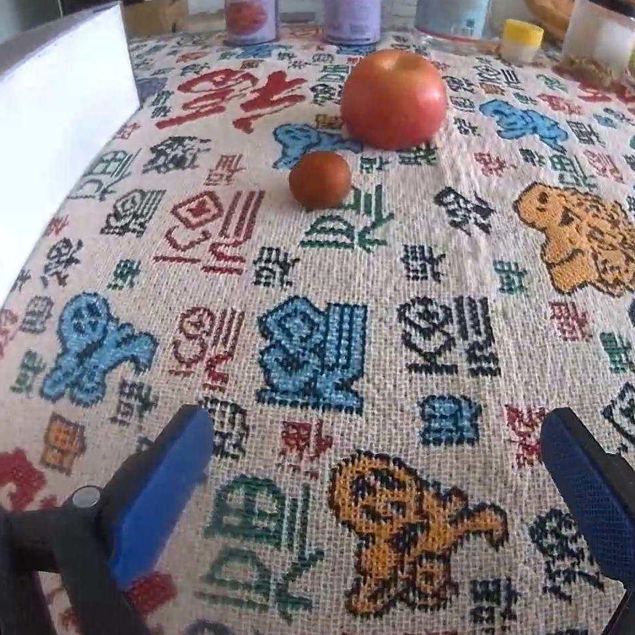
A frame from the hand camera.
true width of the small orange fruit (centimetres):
3.2
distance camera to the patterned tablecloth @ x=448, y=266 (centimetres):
19.5
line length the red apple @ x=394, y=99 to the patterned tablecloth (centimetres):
10.7
